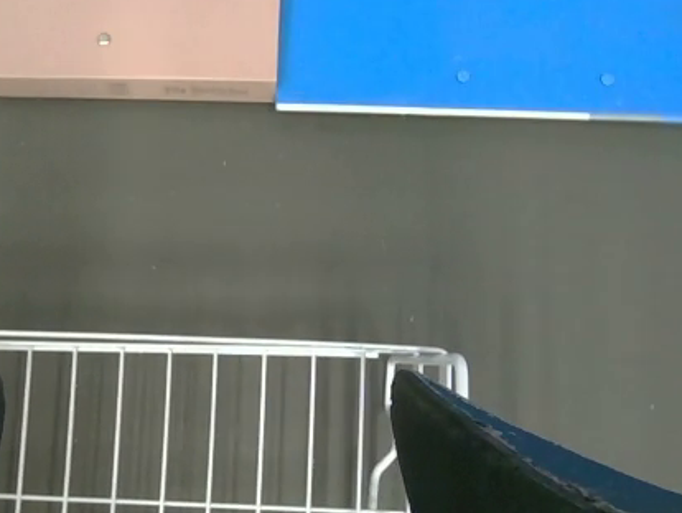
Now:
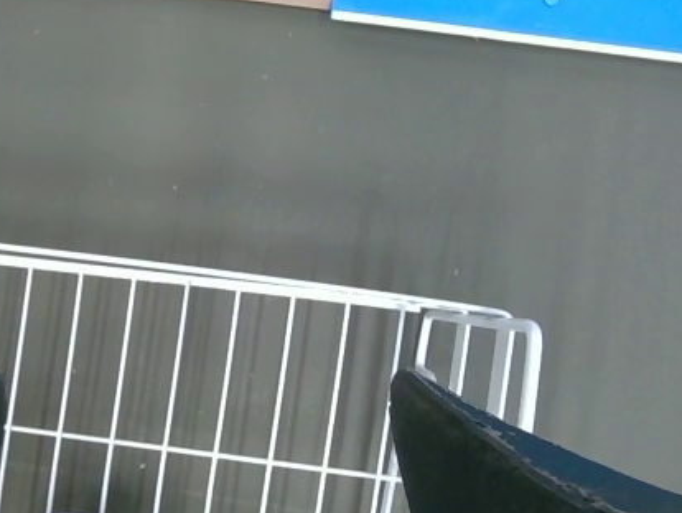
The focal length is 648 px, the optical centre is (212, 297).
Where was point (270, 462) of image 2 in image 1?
[259, 507]
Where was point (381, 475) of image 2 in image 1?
[361, 510]
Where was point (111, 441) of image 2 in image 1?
[112, 501]
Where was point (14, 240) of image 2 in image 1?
[13, 326]
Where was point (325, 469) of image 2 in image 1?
[309, 508]
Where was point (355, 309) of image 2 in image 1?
[321, 361]
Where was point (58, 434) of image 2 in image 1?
[64, 499]
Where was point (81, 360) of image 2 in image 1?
[81, 431]
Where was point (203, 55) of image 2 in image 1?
[168, 151]
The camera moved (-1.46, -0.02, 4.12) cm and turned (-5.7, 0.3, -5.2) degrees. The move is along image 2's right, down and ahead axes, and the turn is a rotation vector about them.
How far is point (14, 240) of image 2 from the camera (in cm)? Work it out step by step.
Match in image 1: (13, 326)
Lens distortion: small
Without the rotation = (13, 326) rotated by (5.7, -0.3, 5.2) degrees = (10, 243)
Disparity in x = 10 − 14 = -4 px, too small to triangulate
Estimated depth ≈ 37.0 cm
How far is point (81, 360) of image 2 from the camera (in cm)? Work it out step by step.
Match in image 1: (81, 431)
Lens distortion: small
Without the rotation = (81, 431) rotated by (5.7, -0.3, 5.2) degrees = (71, 353)
Disparity in x = 71 − 81 = -10 px
Pixels from centre = 71 − 212 = -141 px
Depth = (focal length × move right − pixels from centre × move ahead) / disparity = (648 × (-1.46) − (-141) × 4.12) / (-10) = (-946.08 − (-580.92)) / (-10) = -365.16 / (-10) = 36.5 cm
